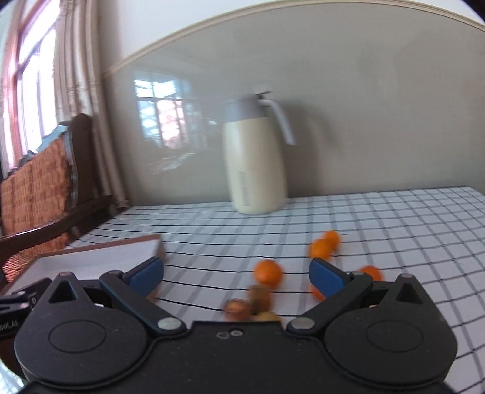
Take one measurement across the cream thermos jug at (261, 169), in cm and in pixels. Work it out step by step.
True size ~ 27.0 cm
Endpoints: (254, 94), (265, 213)
Apparent size = sqrt((265 - 254)**2 + (213 - 94)**2) = 120 px
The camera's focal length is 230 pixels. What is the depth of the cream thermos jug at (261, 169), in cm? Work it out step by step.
Distance from the camera = focal length * true size / apparent size = 230 * 27.0 / 120 = 51.8 cm
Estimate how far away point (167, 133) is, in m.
0.686
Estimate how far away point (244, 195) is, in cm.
51.3
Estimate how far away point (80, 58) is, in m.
0.601
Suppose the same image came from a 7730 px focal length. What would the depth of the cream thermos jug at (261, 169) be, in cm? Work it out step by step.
Distance from the camera = focal length * true size / apparent size = 7730 * 27.0 / 120 = 1739.2 cm
